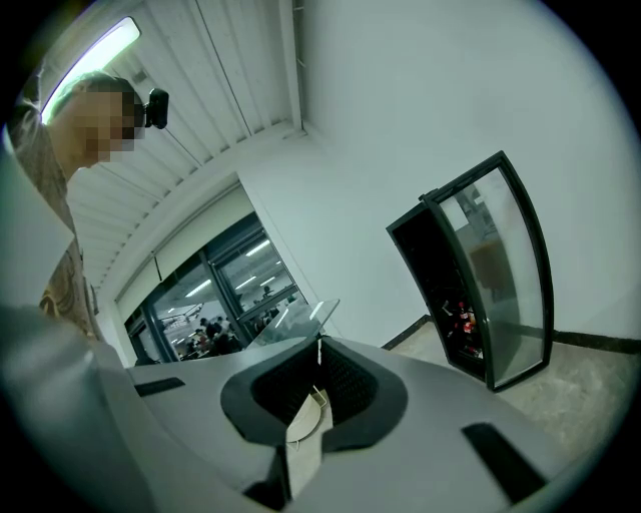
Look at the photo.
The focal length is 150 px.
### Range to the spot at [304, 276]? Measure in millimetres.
1392 millimetres

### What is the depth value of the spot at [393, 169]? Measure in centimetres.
102.2 centimetres

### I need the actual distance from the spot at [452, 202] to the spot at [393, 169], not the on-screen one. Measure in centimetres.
80.7 centimetres

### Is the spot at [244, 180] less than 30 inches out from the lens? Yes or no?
No

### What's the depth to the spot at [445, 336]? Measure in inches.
28.1 inches

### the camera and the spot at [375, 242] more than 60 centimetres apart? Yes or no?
Yes

